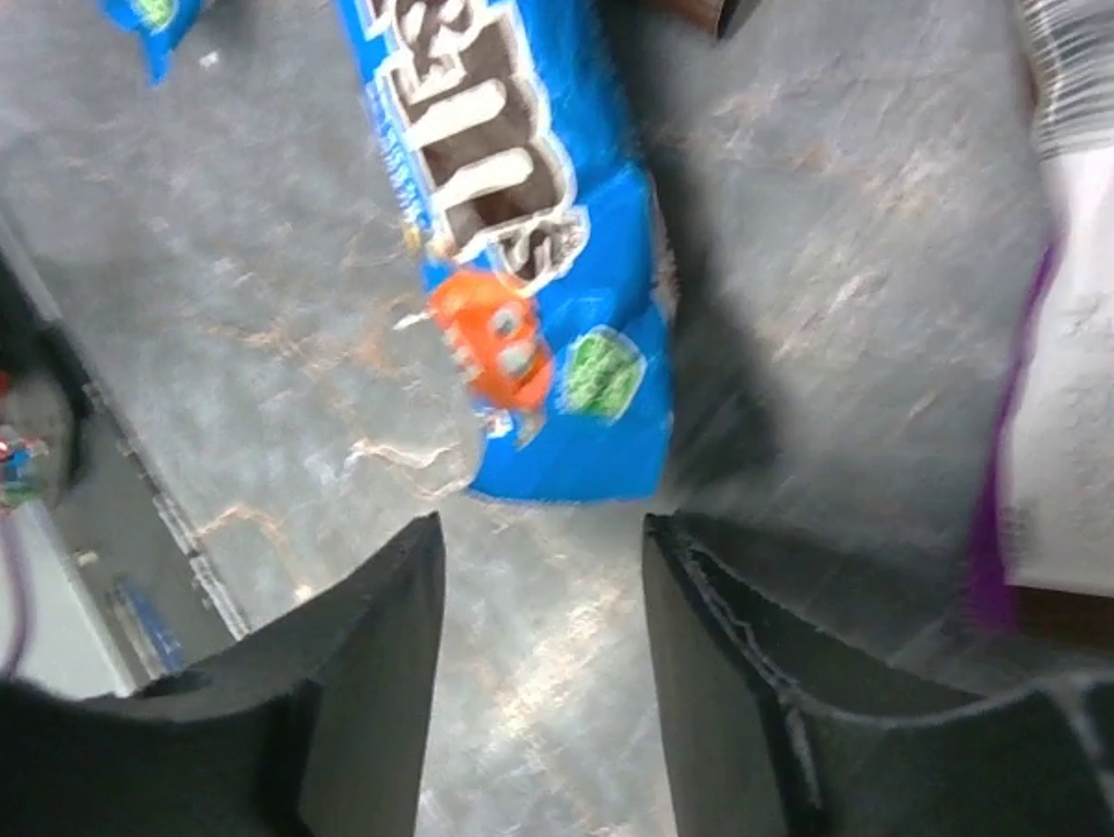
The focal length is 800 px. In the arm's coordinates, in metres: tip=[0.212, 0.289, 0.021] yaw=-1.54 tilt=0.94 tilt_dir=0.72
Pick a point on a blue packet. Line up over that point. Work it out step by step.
Blue packet: at (493, 91)
Going straight down, the gripper lands at: (600, 509)
Error right in the picture ~ -0.002 m
Error up in the picture ~ 0.076 m
Picture right, in the arm's axes = (cos(yaw), sin(yaw)) = (cos(-1.54), sin(-1.54)) = (0.031, -1.000)
Picture up, in the arm's axes = (-sin(yaw), cos(yaw)) = (1.000, 0.031)
Move = error right * picture right + error up * picture up = -0.002 * (0.031, -1.000) + 0.076 * (1.000, 0.031) = (0.076, 0.004) m
Goal = tip + move = (0.212, 0.289) + (0.076, 0.004) = (0.288, 0.293) m
Length of the move = sqrt(0.076**2 + 0.004**2) = 0.076 m
Lined up before the move (within 0.02 m)? 0.076 >= 0.02, so no
